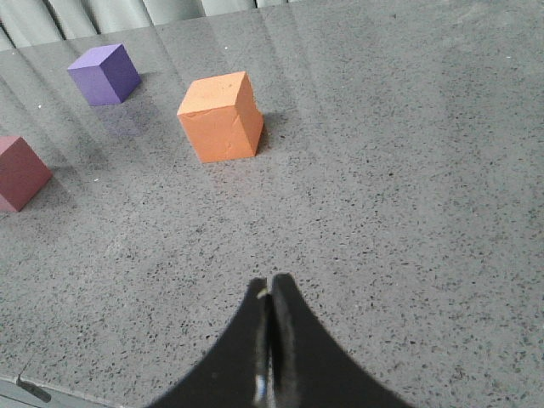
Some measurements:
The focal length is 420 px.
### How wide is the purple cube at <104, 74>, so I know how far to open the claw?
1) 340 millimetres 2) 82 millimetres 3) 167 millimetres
2)

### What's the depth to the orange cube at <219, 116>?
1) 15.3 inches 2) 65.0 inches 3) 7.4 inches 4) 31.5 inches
1)

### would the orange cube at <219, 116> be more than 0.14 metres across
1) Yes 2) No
2)

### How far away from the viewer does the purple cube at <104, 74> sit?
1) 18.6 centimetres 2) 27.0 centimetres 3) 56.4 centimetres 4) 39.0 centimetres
3)

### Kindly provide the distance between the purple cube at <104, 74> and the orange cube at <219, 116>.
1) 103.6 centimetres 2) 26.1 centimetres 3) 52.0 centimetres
2)

